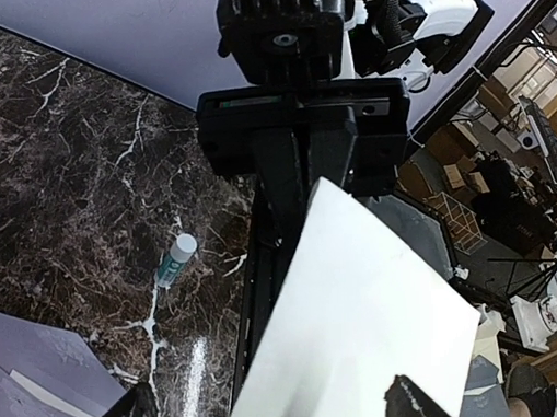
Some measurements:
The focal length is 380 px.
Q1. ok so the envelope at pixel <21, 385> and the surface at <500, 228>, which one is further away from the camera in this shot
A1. the surface at <500, 228>

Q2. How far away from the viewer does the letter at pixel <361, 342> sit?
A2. 4.9 inches

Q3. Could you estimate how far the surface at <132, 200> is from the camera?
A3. 19.1 inches

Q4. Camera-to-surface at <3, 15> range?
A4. 22.1 inches

